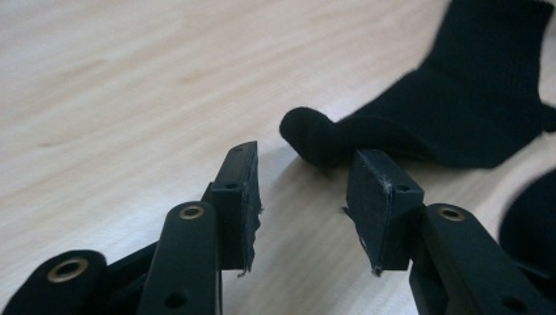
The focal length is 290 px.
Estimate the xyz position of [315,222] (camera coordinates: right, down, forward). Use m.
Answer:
(0.019, 0.033, 0.146)

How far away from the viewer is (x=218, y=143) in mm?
170

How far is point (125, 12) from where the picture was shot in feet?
0.776

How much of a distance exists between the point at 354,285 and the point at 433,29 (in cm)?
21.0

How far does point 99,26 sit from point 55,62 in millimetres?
45

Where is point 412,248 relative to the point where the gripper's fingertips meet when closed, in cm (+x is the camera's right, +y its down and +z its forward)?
(2.6, 1.7, -3.8)

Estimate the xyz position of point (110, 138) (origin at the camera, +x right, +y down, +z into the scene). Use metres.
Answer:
(-0.101, -0.012, 0.171)

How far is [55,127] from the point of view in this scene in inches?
6.90

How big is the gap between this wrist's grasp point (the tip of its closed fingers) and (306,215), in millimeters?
41

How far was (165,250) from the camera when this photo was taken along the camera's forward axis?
6.0 centimetres

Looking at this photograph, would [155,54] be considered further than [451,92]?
Yes

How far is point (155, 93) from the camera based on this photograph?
19.0 centimetres

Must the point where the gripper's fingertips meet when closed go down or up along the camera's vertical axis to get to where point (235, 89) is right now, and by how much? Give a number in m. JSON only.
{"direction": "up", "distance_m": 0.053}

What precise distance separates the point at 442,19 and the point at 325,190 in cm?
19.2

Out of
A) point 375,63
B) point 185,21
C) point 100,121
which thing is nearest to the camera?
point 100,121

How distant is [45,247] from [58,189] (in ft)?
0.103

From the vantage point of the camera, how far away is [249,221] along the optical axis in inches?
3.33

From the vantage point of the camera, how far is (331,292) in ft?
0.426

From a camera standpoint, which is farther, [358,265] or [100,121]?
[100,121]

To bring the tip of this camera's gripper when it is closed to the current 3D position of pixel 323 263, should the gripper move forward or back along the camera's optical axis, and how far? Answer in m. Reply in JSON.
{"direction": "forward", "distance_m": 0.023}

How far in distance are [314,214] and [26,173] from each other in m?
0.161

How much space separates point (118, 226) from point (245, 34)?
0.163m

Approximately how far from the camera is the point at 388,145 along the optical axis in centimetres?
10.6

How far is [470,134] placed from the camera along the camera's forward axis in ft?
0.568

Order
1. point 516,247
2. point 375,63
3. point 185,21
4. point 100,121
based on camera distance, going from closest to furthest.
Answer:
point 516,247, point 100,121, point 375,63, point 185,21

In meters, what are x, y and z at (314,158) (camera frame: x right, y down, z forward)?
(0.018, 0.000, 0.145)
